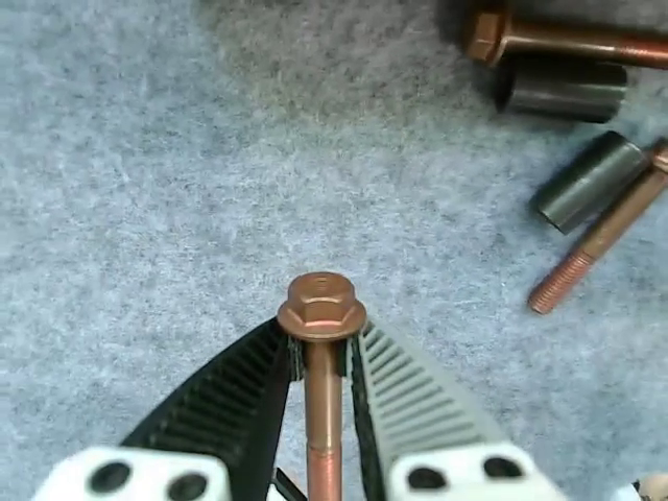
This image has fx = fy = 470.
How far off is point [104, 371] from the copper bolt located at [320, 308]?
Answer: Roughly 137 mm
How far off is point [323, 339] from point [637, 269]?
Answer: Roughly 134 mm
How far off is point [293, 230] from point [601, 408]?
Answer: Roughly 153 mm
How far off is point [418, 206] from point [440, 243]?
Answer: Roughly 18 mm
